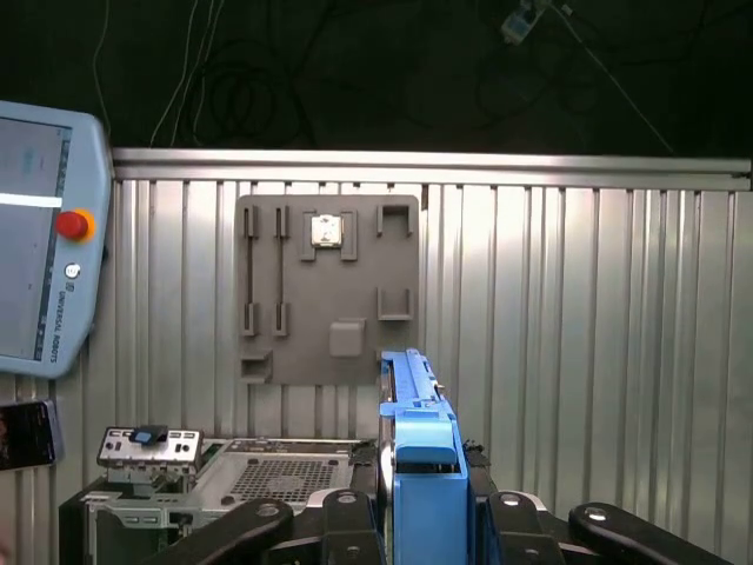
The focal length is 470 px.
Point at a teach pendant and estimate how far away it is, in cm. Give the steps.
Position in the image: (35, 236)
Opposite edges: (56, 110), (56, 378)
Apparent span = 378 − 110 = 268 px
True span ≈ 29.6 cm
Depth = focal length × true span ÷ apparent span = 470 × 29.6 ÷ 268 = 51.9 cm
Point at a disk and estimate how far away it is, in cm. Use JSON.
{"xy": [419, 431], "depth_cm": 13.8}
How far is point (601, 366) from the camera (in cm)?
54.5
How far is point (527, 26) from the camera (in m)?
1.341
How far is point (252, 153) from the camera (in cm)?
54.1
